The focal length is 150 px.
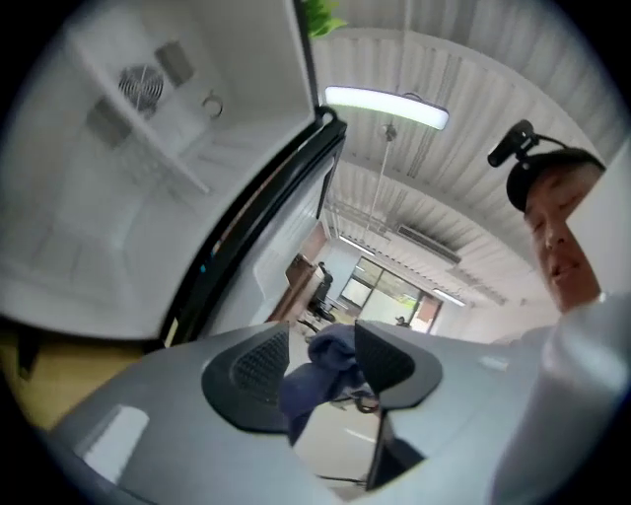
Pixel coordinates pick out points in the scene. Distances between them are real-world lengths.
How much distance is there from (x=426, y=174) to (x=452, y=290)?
12.638 ft

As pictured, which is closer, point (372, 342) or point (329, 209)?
point (372, 342)

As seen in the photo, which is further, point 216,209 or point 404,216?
point 404,216

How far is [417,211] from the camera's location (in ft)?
7.711

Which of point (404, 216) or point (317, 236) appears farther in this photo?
point (317, 236)

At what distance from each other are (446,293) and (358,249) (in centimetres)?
305.3

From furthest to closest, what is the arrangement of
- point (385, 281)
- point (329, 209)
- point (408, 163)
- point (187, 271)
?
point (385, 281), point (329, 209), point (408, 163), point (187, 271)

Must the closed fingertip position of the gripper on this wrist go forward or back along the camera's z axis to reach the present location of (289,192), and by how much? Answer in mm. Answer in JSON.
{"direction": "forward", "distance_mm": 84}

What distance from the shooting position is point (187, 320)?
5.85 inches

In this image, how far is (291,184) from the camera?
0.634 feet

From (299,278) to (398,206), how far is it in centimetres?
236.9

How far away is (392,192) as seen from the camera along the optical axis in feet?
7.753

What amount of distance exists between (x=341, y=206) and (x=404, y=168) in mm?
1977

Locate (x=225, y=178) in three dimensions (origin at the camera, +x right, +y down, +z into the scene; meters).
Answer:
(-0.133, -0.102, 0.182)

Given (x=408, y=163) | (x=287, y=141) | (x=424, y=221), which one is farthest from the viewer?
(x=424, y=221)

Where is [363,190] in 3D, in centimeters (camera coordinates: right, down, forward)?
(90.4, -117.8, 281.8)

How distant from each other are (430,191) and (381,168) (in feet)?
2.673

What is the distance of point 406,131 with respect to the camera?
1348 millimetres

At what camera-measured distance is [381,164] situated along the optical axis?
6.701 ft

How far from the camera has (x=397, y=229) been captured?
277.4cm

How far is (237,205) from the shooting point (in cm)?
18.0

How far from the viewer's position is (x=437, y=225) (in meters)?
2.267

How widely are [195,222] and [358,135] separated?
2.419 metres

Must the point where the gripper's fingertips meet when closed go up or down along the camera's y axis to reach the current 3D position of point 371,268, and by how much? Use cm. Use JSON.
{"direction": "down", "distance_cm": 56.2}

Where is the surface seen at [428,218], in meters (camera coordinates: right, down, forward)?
(1.978, -0.556, 2.301)

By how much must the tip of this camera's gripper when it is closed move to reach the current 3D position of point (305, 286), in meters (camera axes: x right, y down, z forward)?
(-0.132, 0.297, 1.264)

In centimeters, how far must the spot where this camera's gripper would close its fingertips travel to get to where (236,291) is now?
14.7
